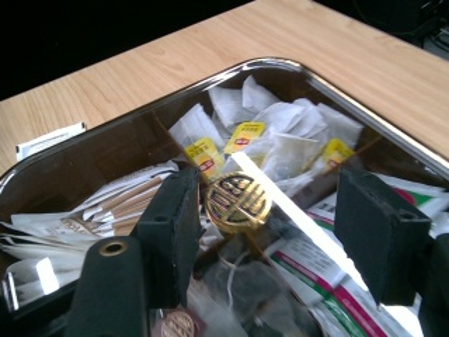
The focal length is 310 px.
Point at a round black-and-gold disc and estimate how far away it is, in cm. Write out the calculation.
Pixel: (237, 200)
Edges: (210, 220), (261, 188)
Size in the image = √((261 - 210)² + (220 - 188)²) = 60 px
Actual size ≈ 3.0 cm
Distance = focal length · actual size / size in the image = 310 · 3.0 / 60 = 15.5 cm
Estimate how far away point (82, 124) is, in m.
0.320
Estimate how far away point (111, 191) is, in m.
0.214
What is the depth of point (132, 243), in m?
0.067
